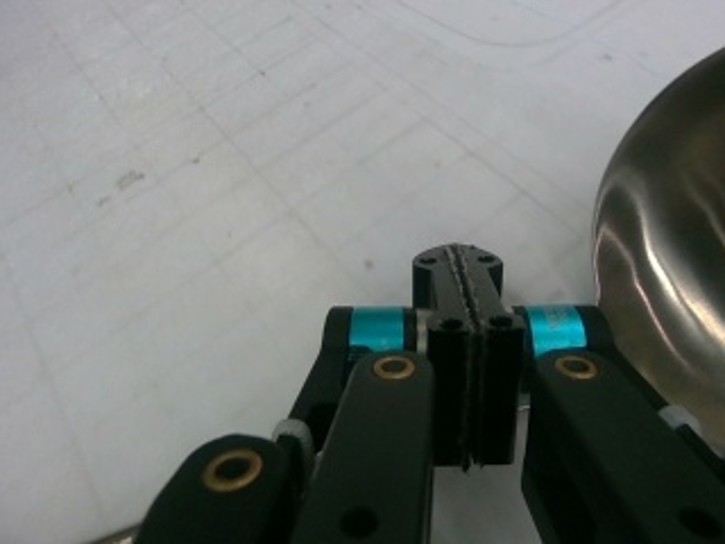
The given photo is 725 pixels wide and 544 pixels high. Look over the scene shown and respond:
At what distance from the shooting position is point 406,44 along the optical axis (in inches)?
6.46

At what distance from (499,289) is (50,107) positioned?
6.89 inches

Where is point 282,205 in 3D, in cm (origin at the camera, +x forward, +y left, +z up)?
(13.7, 2.2, 1.8)

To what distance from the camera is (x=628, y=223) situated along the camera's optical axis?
0.282 feet

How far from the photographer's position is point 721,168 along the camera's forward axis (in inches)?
3.08

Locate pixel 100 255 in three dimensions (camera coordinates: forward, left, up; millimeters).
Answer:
(141, 72, 5)

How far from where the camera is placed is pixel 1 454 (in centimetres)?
11.6

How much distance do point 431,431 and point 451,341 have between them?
0.061 ft

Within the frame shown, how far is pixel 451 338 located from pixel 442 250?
29 millimetres

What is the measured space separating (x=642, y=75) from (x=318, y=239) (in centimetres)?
10.5

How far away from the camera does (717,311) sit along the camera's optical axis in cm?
8.0

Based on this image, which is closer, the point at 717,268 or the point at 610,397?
the point at 610,397

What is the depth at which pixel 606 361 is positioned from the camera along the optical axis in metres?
0.064

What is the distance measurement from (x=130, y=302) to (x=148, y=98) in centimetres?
8.2

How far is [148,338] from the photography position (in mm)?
124

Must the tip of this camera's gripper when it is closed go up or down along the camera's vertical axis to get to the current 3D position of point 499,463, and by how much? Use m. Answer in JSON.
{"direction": "down", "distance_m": 0.024}

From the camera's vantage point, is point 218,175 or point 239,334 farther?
point 218,175

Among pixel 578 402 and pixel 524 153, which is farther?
pixel 524 153

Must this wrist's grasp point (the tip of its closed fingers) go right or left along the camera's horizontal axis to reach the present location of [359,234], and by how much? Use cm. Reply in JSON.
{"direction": "left", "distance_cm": 1.9}

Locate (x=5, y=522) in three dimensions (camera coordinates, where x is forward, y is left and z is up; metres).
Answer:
(0.108, 0.073, -0.052)

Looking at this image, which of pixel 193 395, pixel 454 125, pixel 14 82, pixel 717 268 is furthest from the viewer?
pixel 14 82

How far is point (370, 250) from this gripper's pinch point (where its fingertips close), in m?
0.024

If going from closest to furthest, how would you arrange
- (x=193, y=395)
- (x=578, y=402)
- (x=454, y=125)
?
(x=578, y=402), (x=193, y=395), (x=454, y=125)

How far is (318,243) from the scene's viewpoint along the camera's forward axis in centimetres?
12.8

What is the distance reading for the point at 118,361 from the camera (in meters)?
0.122

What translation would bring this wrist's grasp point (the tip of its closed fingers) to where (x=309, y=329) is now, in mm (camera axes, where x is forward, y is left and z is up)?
(5, 30, -7)
